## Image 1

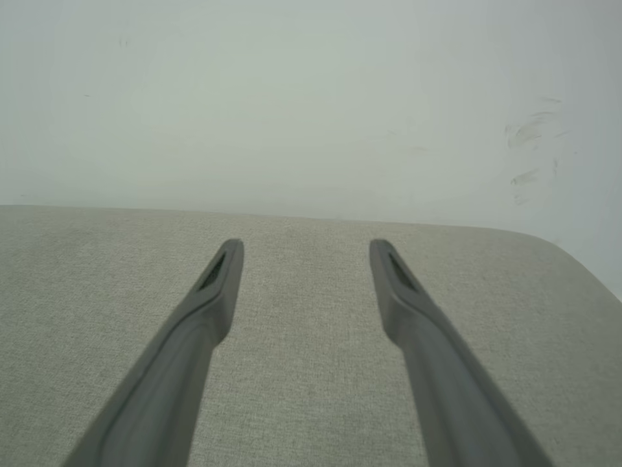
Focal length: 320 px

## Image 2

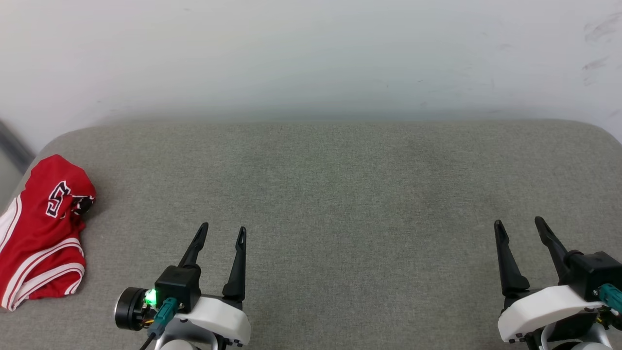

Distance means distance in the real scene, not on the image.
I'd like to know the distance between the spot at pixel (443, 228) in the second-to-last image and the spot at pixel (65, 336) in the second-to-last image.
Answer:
roughly 487 mm
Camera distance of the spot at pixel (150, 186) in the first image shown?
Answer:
Roughly 695 mm.
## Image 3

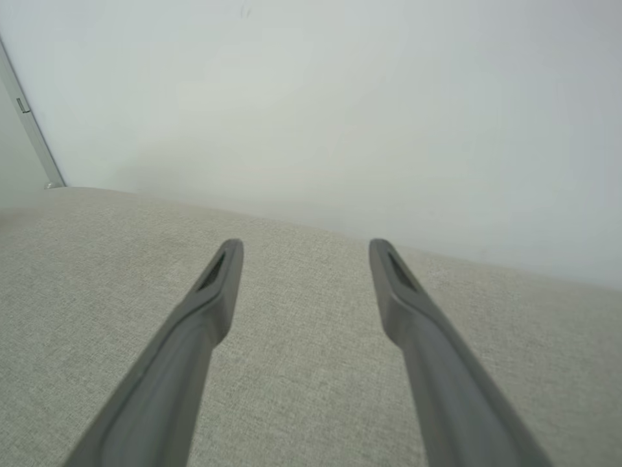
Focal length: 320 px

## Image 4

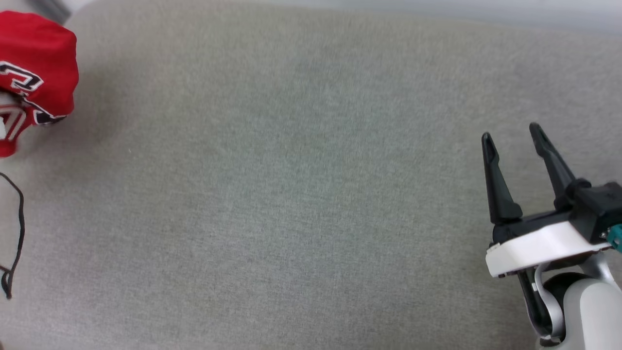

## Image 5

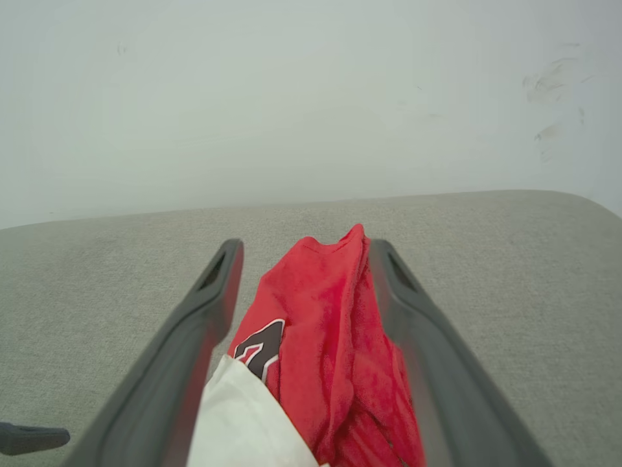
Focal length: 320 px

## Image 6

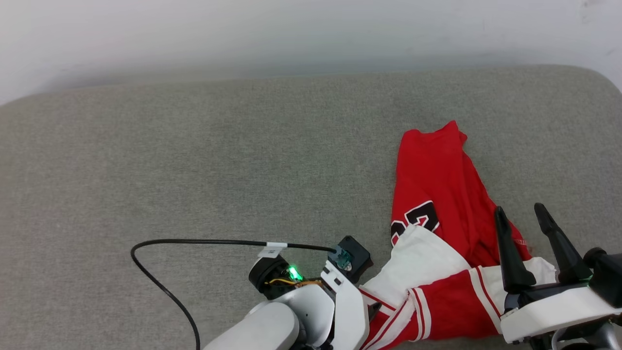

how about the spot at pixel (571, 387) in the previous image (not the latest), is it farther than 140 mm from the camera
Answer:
yes
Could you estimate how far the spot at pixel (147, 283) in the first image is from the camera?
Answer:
342 mm, roughly.
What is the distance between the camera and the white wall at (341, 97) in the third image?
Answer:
The white wall at (341, 97) in the third image sits about 480 mm away.
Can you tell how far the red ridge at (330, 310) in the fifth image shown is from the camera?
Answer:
Depth: 257 mm.
